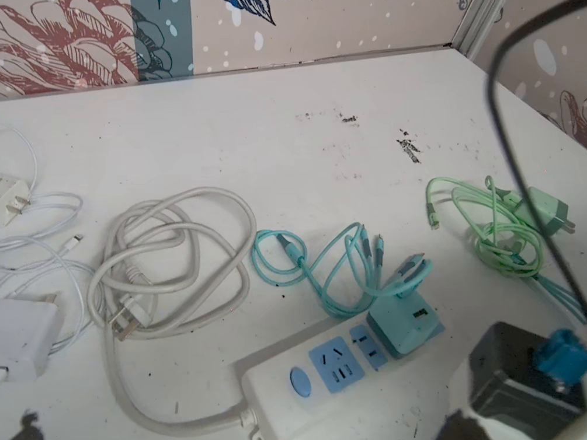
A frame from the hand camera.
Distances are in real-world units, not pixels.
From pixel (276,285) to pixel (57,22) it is 43.0cm.
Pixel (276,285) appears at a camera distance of 38.3cm.
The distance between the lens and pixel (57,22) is 47.5cm.
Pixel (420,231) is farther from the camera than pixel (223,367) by 15.3cm.
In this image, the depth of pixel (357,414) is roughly 32.6cm.
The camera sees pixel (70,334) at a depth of 30.5cm.
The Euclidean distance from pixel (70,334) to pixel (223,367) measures 13.0cm.
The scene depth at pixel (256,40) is 63.8cm.
